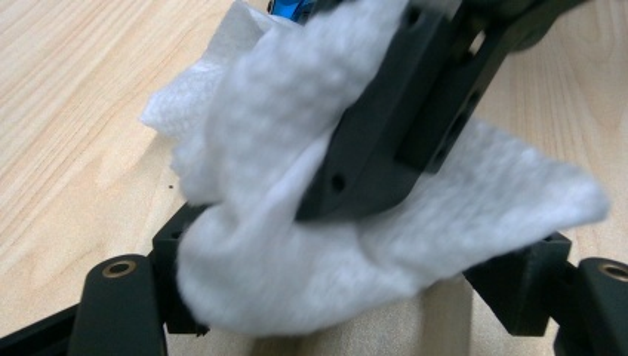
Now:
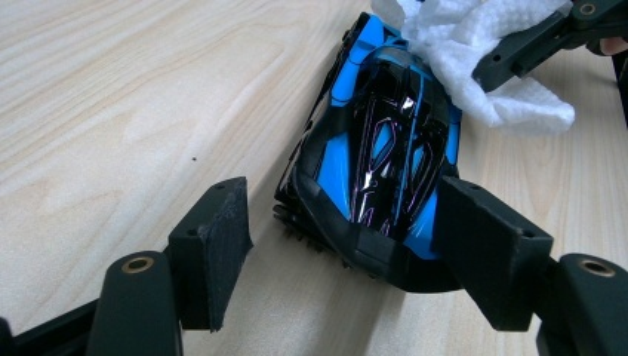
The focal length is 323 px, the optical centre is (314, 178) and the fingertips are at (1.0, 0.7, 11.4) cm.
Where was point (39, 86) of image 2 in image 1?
[11, 159]
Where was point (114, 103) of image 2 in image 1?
[83, 151]
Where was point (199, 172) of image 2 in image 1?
[178, 199]
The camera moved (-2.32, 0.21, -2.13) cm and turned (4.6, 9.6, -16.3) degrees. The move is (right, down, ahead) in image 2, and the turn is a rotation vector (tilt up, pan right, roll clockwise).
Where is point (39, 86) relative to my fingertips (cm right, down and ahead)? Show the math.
Match in image 1: (11, 159)
Lens distortion: small
Corrected for the turn = (11, 159) rotated by (-4.6, -9.6, 16.3) degrees = (-86, 75)
Shift in x = -86 − 39 = -125 px
Pixels from centre = -86 − 314 = -400 px
Depth = (focal length × move right − pixels from centre × move ahead) ÷ shift = (323 × (-2.32) − (-400) × (-2.13)) ÷ (-125) = (-749.36 − 852) ÷ (-125) = -1601.36 ÷ (-125) = 12.8 cm
Right of the camera = (x − centre x) × depth ÷ focal length = (39 − 314) × 12.8 ÷ 323 = -10.9 cm
Down from the camera = (y − centre y) × depth ÷ focal length = (86 − 178) × 12.8 ÷ 323 = -3.6 cm
Offset = (right, down, depth) − fingertips = (-10.9, -3.6, 12.8) − (1.0, 0.7, 11.4) = (-11.9, -4.3, 1.4) cm
Between the fingers? no
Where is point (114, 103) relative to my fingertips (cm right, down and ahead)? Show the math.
Match in image 1: (83, 151)
Lens distortion: small
Corrected for the turn = (83, 151) rotated by (-4.6, -9.6, 16.3) degrees = (10, 94)
Shift in x = 10 − 114 = -104 px
Pixels from centre = 10 − 314 = -304 px
Depth = (focal length × move right − pixels from centre × move ahead) ÷ shift = (323 × (-2.32) − (-304) × (-2.13)) ÷ (-104) = (-749.36 − 647.52) ÷ (-104) = -1396.88 ÷ (-104) = 13.4 cm
Right of the camera = (x − centre x) × depth ÷ focal length = (114 − 314) × 13.4 ÷ 323 = -8.3 cm
Down from the camera = (y − centre y) × depth ÷ focal length = (103 − 178) × 13.4 ÷ 323 = -3.1 cm
Offset = (right, down, depth) − fingertips = (-8.3, -3.1, 13.4) − (1.0, 0.7, 11.4) = (-9.3, -3.8, 2.0) cm
Between the fingers? no
